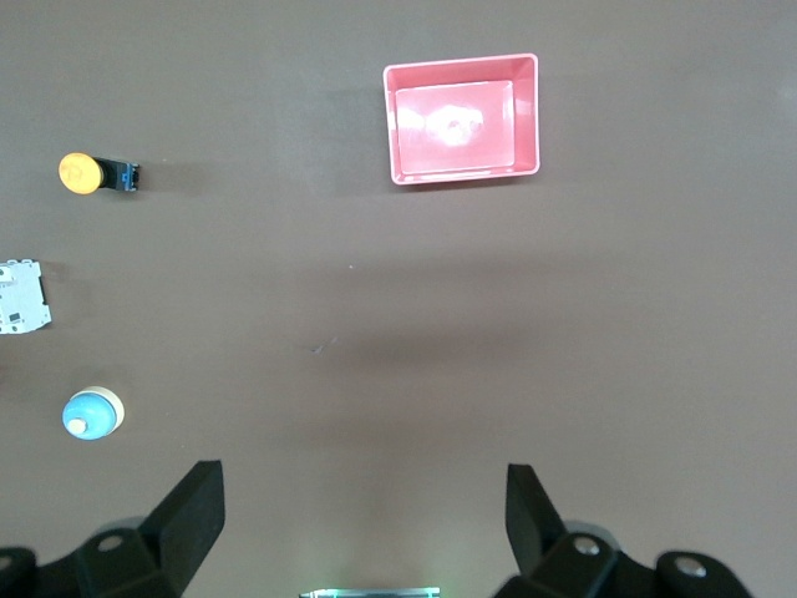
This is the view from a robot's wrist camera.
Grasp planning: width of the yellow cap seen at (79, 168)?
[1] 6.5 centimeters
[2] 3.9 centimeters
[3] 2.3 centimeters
[2] 3.9 centimeters
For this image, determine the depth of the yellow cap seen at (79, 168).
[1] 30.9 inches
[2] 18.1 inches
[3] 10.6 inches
[2] 18.1 inches
